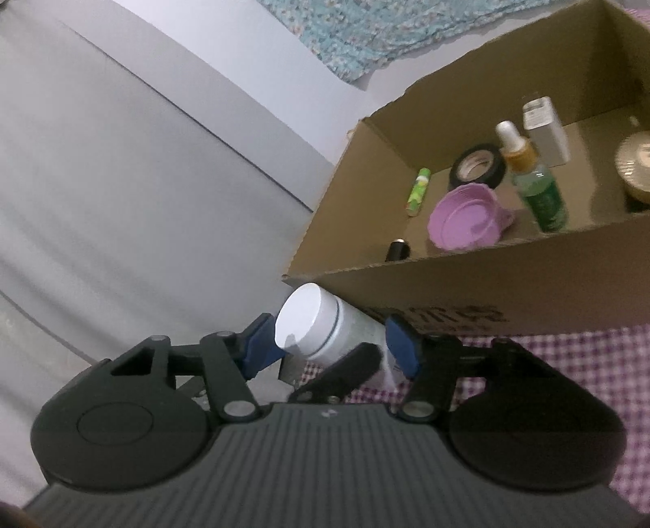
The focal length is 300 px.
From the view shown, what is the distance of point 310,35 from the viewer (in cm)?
114.5

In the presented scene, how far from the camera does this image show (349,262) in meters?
0.328

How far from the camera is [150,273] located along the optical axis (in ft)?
3.148

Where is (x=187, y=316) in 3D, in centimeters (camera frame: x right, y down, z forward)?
(-54.8, 23.3, 104.0)

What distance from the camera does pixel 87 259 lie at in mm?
819

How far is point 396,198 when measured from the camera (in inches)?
15.13

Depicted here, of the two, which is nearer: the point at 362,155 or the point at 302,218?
the point at 362,155

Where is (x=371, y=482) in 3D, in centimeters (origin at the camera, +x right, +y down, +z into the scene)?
(0.6, 3.6, 3.8)

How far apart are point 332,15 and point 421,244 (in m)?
1.257

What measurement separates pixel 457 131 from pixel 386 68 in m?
1.145

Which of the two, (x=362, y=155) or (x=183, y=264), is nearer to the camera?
(x=362, y=155)

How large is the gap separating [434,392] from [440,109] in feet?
1.086

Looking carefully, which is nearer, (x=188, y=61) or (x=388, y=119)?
(x=388, y=119)

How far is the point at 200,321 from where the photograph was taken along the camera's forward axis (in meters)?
1.070

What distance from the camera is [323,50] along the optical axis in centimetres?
118.6

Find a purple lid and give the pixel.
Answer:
[466,221]

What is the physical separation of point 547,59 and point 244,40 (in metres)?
1.149

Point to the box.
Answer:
[466,284]

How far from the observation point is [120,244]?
0.894 m
